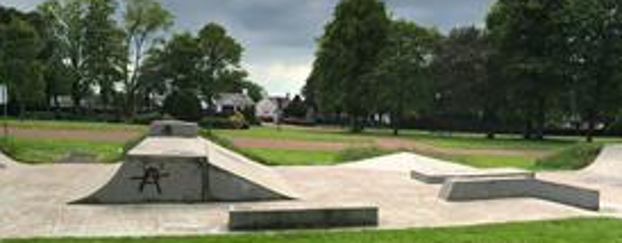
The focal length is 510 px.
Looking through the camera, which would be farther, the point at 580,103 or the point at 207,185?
the point at 580,103

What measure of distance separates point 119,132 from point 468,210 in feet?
95.5

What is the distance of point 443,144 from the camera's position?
1393 inches

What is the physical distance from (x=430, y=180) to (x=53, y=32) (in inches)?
2194

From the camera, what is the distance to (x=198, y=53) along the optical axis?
66.7m

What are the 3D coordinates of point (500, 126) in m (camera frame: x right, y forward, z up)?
(20.01, 55.32, -0.61)

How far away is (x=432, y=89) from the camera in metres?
50.0

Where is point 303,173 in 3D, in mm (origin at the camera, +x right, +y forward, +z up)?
(-278, 15896, -1650)

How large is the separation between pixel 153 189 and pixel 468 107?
49.6 meters

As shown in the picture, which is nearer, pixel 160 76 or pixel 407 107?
pixel 407 107

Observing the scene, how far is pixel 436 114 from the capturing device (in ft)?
199

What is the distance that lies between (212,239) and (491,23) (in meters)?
42.0

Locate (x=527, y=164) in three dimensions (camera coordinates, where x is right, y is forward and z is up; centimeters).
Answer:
(938, 2255, -193)

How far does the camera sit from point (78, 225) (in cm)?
741

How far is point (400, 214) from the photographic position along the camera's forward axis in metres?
9.18

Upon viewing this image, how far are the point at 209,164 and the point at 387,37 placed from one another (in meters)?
42.6

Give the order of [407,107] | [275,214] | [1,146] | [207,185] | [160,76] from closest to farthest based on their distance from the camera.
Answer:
[275,214], [207,185], [1,146], [407,107], [160,76]

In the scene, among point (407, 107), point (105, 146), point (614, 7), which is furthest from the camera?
point (407, 107)

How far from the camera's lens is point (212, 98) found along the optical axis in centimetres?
7143

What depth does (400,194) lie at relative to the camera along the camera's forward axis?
11.7 meters

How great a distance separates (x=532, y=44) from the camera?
4199 centimetres

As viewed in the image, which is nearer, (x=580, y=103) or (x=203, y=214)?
(x=203, y=214)

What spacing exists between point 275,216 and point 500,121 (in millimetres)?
49785
